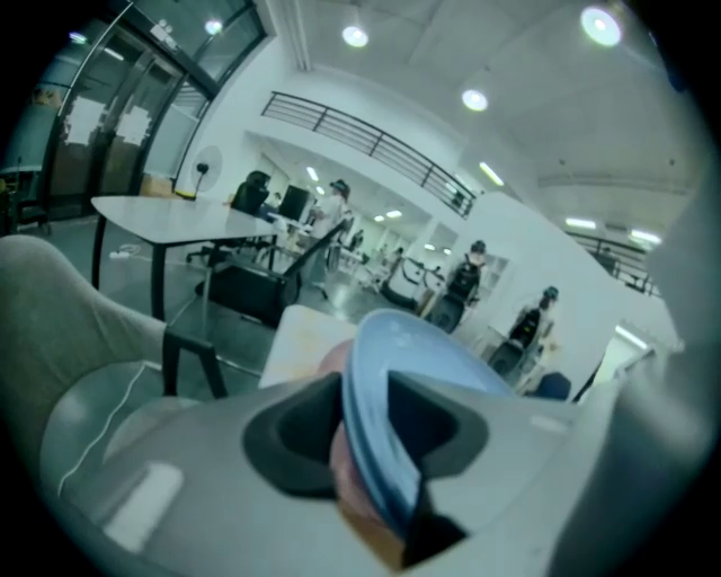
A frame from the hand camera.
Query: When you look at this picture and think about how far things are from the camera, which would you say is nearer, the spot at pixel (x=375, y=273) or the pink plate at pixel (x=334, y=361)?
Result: The pink plate at pixel (x=334, y=361) is nearer the lens.
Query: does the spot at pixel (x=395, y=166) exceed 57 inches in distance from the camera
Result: yes
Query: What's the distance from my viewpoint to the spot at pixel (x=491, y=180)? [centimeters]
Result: It's about 489.3 centimeters away.
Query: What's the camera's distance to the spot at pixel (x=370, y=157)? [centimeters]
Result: Around 331.4 centimeters.
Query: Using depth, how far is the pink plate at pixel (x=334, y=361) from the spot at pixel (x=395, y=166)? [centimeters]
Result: Best guess: 470.7 centimeters.
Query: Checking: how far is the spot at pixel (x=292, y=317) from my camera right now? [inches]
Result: Roughly 10.1 inches from the viewpoint.
